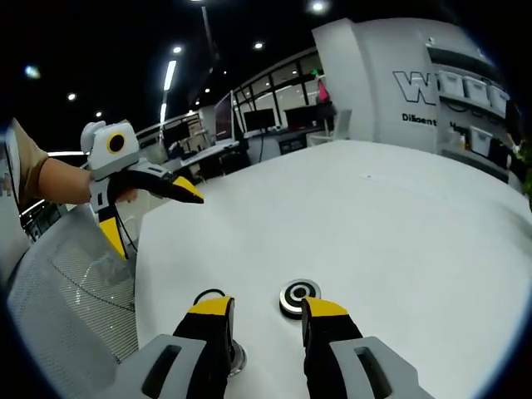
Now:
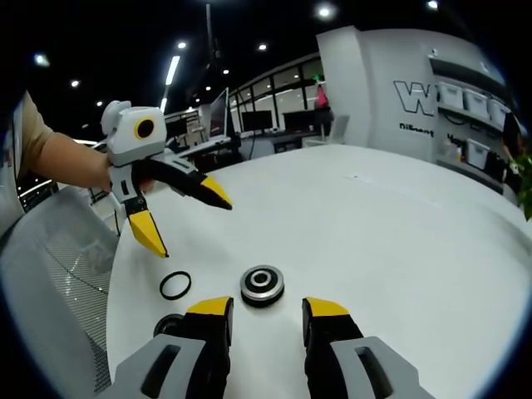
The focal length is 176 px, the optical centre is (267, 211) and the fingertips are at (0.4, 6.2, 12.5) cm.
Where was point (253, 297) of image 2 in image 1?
[290, 310]
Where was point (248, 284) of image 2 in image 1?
[285, 298]
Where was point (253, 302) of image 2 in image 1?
[291, 315]
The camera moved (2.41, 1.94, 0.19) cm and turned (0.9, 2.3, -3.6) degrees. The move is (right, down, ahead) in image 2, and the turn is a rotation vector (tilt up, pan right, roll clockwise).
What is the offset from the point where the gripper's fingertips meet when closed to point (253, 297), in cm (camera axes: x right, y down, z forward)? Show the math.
In image 1: (290, 310)
Lens distortion: too large to triangulate
Depth by eye ≈ 14.1 cm
Right of the camera ≈ -1.3 cm
Down from the camera ≈ 7.5 cm
Offset = (right, down, depth) - fingertips = (-1.3, 7.5, 14.1) - (0.4, 6.2, 12.5) = (-1.7, 1.3, 1.6) cm
Would closing now pinch that exact spot? no
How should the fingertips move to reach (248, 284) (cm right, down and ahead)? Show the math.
In image 1: (285, 298)
Lens distortion: too large to triangulate
Depth by eye ≈ 15.2 cm
Right of the camera ≈ -1.8 cm
Down from the camera ≈ 6.8 cm
Offset = (right, down, depth) - fingertips = (-1.8, 6.8, 15.2) - (0.4, 6.2, 12.5) = (-2.2, 0.6, 2.7) cm
Would closing now pinch that exact spot? no
